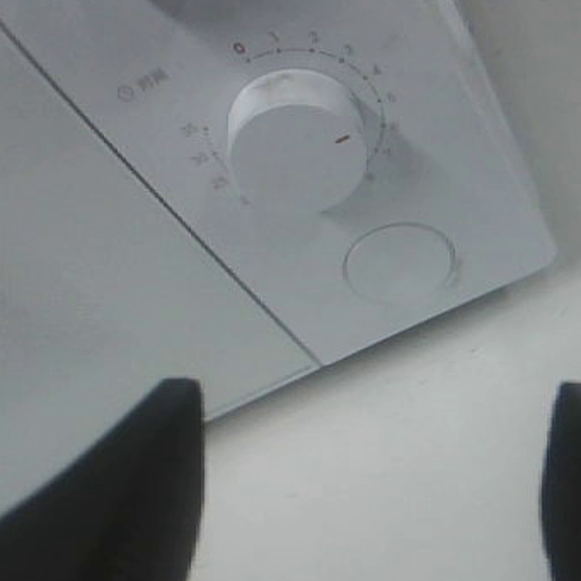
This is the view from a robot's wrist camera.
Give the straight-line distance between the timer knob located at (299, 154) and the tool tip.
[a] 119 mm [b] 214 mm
a
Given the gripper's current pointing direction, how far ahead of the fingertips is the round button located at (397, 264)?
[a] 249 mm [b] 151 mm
b
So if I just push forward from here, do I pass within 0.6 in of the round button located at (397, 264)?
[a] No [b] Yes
a
